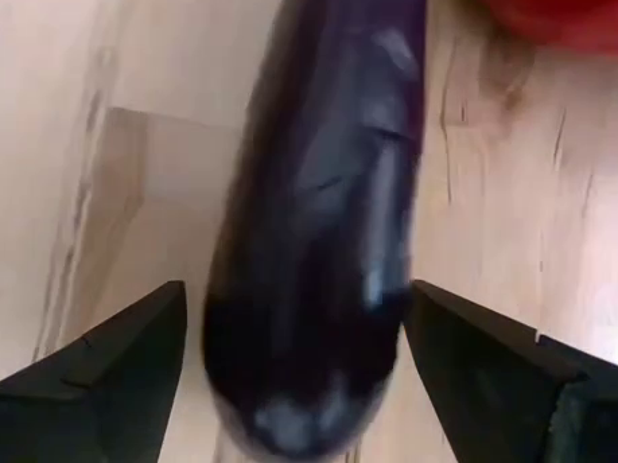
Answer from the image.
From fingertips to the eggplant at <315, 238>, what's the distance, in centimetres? 1.9
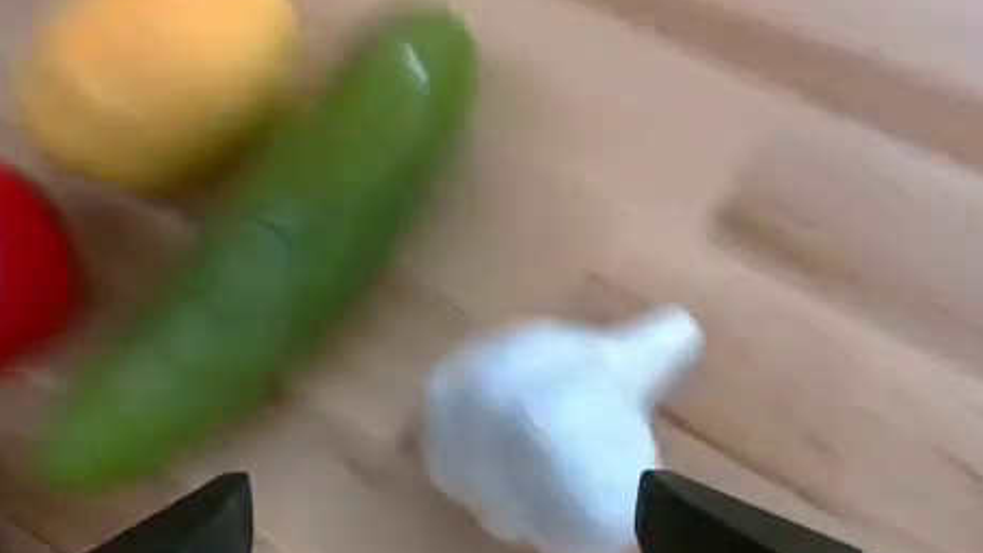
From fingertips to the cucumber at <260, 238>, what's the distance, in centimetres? 9.8
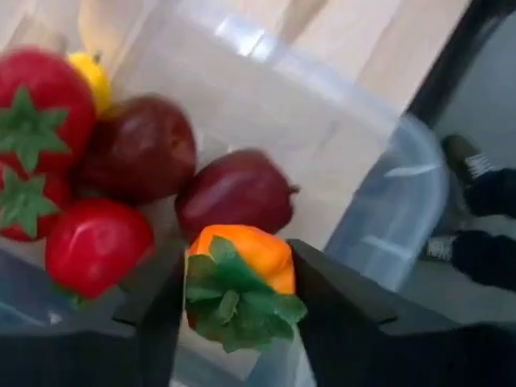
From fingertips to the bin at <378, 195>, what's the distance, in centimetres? 26.0
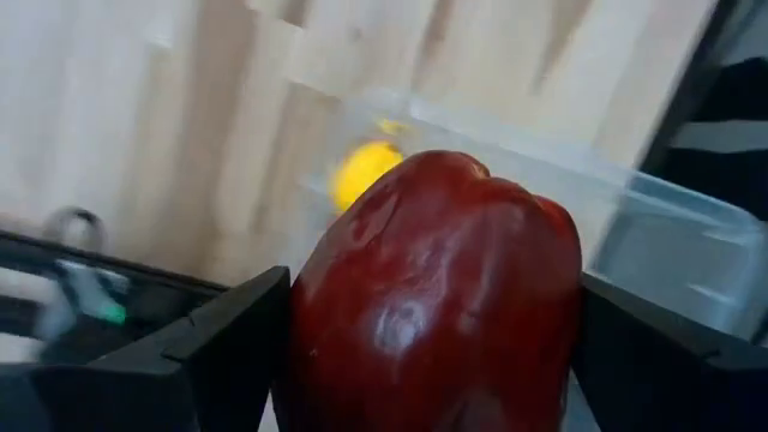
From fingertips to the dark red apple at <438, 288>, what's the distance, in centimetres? 3.6
